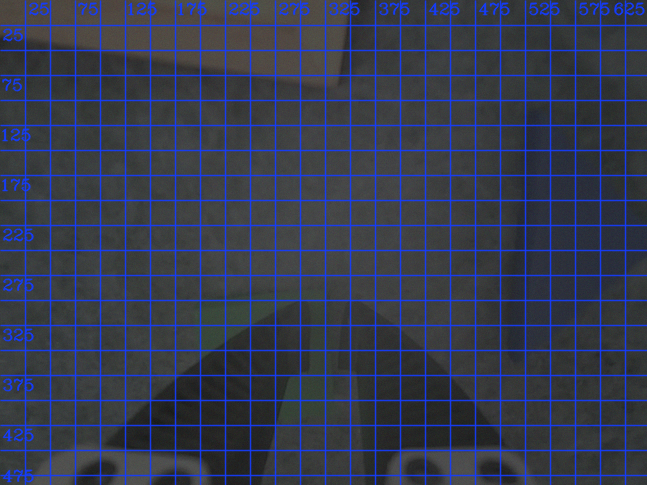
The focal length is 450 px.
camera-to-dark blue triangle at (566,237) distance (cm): 11.6
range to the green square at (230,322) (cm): 12.0
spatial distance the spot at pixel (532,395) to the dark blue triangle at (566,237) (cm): 5.5
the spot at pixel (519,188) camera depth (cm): 12.1
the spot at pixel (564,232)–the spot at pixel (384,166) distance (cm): 4.8
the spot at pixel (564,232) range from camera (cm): 11.5
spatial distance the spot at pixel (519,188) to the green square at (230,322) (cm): 8.4
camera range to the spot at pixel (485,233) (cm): 12.5
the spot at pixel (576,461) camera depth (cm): 15.1
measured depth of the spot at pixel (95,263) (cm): 12.2
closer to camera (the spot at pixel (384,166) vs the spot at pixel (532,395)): spot at pixel (384,166)
